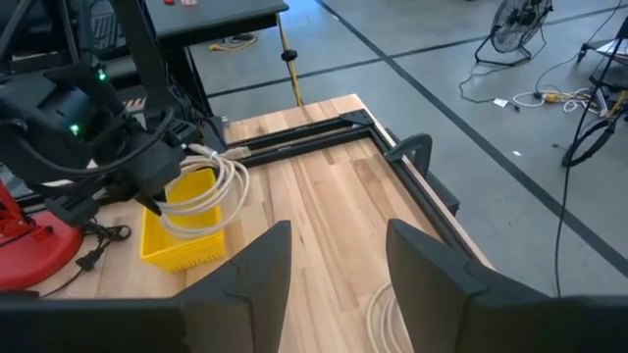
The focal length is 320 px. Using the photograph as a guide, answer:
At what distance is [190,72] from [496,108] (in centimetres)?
203.1

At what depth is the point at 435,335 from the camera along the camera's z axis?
0.242 ft

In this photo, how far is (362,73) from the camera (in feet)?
9.09

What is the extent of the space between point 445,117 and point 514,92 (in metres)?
0.60

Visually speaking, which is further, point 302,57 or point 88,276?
point 302,57

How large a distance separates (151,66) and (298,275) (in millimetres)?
399

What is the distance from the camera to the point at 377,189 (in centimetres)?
57.3

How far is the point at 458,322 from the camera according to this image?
0.212 feet

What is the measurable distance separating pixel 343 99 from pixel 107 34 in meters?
0.91

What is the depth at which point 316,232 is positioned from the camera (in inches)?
20.43

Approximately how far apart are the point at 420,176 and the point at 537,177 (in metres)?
1.50

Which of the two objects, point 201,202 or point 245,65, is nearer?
point 201,202

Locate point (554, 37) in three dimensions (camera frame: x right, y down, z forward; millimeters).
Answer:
(2198, -1277, 2830)

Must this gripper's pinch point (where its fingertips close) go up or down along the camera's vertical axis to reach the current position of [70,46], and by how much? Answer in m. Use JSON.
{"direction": "up", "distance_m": 0.131}

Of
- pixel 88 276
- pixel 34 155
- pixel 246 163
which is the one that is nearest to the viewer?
pixel 34 155

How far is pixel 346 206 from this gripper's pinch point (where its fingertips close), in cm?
44.7

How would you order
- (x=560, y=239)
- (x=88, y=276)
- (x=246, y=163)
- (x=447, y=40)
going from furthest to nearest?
1. (x=447, y=40)
2. (x=560, y=239)
3. (x=246, y=163)
4. (x=88, y=276)

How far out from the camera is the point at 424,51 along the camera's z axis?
115.47 inches

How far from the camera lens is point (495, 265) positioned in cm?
136.5

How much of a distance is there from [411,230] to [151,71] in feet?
1.75

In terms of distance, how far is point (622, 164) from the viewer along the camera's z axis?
1.69 meters

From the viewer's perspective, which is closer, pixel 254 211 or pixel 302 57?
pixel 254 211

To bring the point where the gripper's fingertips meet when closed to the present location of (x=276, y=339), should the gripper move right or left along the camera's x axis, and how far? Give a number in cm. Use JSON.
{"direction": "left", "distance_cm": 1.9}

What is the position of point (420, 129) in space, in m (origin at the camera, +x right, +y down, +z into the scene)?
(0.723, -0.326, 2.097)

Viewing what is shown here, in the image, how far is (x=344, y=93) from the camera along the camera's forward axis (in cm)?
253.6

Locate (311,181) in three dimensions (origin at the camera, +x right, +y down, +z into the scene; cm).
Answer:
(0.1, 0.5, 60.5)

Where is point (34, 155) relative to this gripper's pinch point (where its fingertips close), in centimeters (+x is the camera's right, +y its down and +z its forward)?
(-22.9, -3.7, 13.9)
